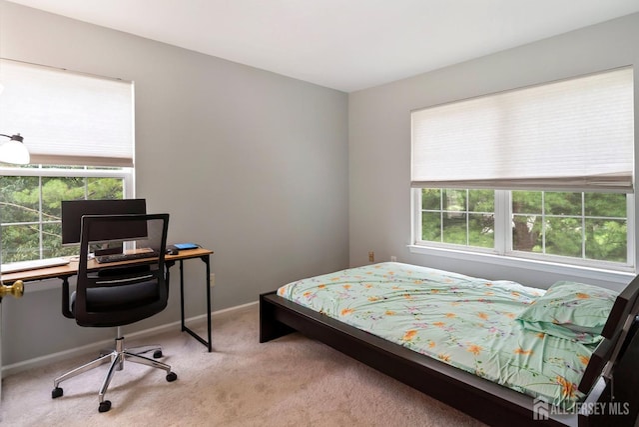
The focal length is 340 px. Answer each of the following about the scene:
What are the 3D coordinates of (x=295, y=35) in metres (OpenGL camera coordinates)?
(-0.20, 1.47, -2.81)

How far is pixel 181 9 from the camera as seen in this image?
2.41 metres

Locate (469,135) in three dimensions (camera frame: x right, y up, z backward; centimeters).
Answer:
(150, 78, -340)

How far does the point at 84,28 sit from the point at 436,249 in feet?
12.2

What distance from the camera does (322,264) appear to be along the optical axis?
429 cm

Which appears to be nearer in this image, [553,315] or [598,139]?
[553,315]

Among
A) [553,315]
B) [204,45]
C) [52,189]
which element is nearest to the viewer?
[553,315]

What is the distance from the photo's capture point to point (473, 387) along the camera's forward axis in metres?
1.52

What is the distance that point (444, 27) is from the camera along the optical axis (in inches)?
106

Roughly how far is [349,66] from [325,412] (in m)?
3.10

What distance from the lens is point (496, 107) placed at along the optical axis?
126 inches

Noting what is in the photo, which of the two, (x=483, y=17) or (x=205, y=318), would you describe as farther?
(x=205, y=318)

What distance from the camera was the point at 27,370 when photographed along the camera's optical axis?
2.38m

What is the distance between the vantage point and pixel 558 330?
177 cm

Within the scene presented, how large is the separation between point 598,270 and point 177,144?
12.0 feet

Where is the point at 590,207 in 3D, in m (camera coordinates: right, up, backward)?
(2.24, 0.05, -2.81)

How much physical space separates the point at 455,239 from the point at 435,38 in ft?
6.46

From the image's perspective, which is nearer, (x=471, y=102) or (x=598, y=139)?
(x=598, y=139)

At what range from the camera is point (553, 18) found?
2.54m

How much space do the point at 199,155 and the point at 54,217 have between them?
121 cm

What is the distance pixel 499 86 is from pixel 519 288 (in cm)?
184

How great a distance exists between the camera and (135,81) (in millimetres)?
2816

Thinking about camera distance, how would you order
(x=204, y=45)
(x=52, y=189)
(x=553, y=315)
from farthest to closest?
(x=204, y=45)
(x=52, y=189)
(x=553, y=315)
